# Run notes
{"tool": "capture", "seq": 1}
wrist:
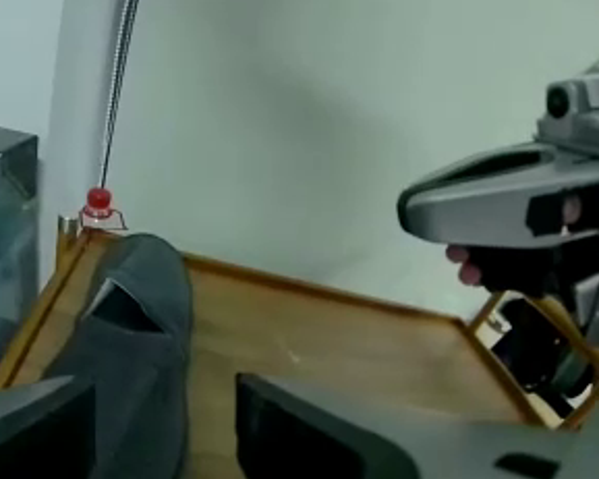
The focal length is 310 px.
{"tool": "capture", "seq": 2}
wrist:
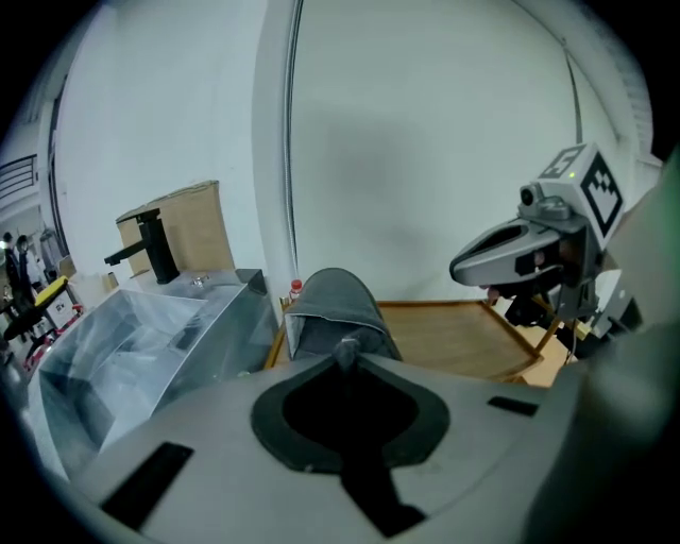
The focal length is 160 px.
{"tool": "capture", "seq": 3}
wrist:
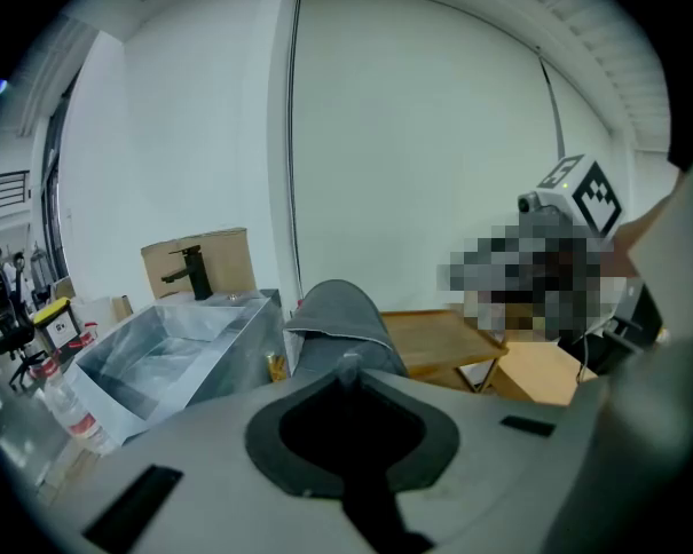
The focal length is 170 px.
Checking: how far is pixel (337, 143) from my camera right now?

~583 millimeters

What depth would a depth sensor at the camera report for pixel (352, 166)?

~615 millimeters

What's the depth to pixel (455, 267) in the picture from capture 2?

~135 millimeters

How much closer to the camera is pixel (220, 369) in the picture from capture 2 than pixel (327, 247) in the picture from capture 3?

519 millimeters

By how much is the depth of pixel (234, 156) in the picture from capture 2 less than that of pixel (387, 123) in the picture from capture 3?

309 millimeters

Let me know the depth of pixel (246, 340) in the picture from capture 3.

~328 millimeters

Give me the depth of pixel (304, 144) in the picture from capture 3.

~573 millimeters

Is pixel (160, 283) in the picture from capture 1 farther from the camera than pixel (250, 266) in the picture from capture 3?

No

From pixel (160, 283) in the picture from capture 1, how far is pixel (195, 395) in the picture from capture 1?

~103 millimeters

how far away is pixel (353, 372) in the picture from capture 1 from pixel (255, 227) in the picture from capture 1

~287 millimeters

